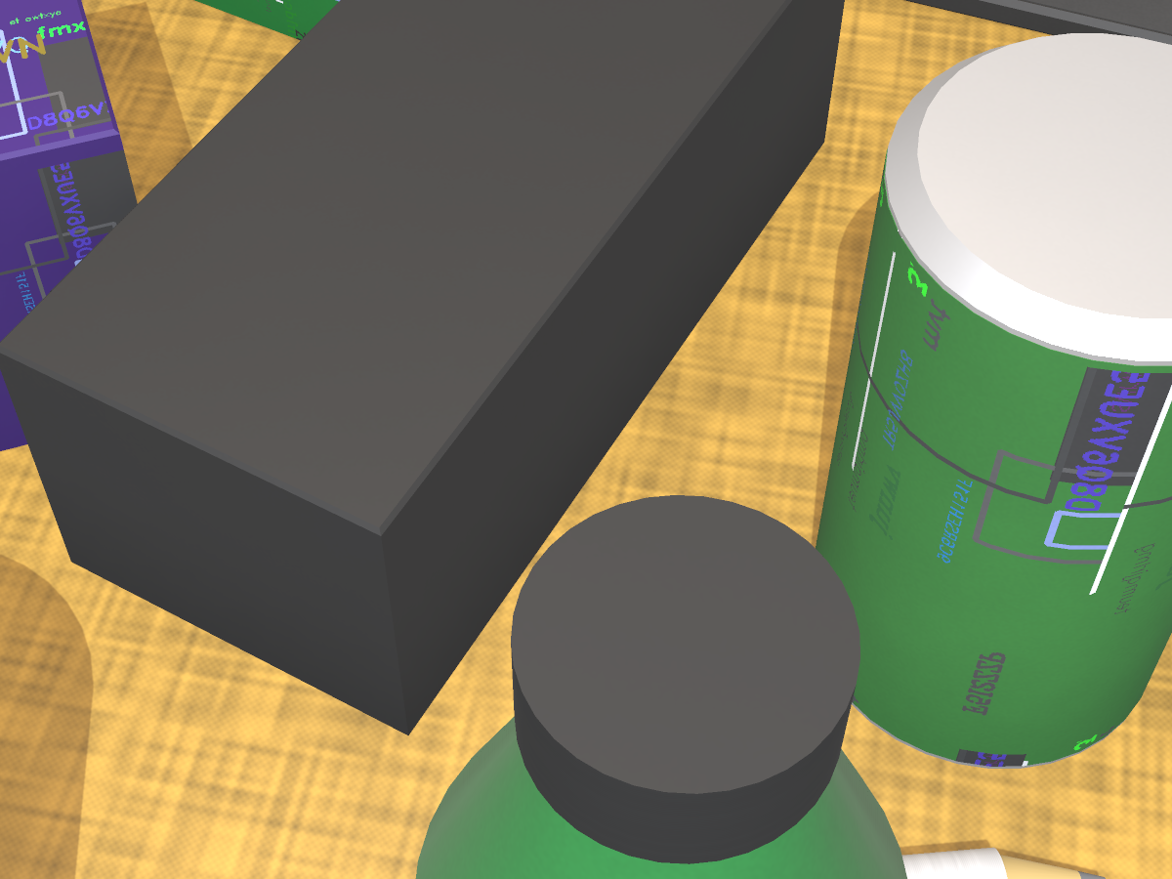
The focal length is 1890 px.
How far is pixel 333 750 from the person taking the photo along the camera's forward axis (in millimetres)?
348

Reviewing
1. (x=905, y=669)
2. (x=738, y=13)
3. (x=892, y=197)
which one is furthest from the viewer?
(x=738, y=13)

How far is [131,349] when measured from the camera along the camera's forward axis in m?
0.321

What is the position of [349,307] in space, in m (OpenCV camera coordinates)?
(-0.041, -0.023, 0.327)

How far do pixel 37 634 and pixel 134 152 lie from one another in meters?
0.133

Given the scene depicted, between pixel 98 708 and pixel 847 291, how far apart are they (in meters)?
0.183

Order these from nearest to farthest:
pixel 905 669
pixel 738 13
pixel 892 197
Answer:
pixel 892 197
pixel 905 669
pixel 738 13

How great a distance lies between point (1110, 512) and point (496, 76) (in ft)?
0.493

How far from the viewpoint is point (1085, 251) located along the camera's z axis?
0.259 metres

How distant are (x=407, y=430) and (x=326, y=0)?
179 millimetres

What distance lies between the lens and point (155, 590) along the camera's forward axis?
36.1cm

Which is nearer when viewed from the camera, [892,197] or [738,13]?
[892,197]

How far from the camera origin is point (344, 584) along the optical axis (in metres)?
0.318

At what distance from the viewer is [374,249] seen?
336 millimetres

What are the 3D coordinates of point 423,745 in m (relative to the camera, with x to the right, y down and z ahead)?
(-0.030, 0.056, 0.349)

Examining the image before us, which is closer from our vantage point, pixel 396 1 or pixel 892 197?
pixel 892 197

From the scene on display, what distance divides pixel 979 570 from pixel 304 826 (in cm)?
12.9

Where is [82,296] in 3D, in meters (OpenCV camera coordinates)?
(-0.087, -0.025, 0.329)

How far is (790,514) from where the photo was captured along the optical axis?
0.382 m

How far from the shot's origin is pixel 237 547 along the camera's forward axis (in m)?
0.329

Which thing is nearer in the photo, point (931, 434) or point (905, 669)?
point (931, 434)

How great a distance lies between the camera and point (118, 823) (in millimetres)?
339

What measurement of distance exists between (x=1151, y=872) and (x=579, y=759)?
21.2cm
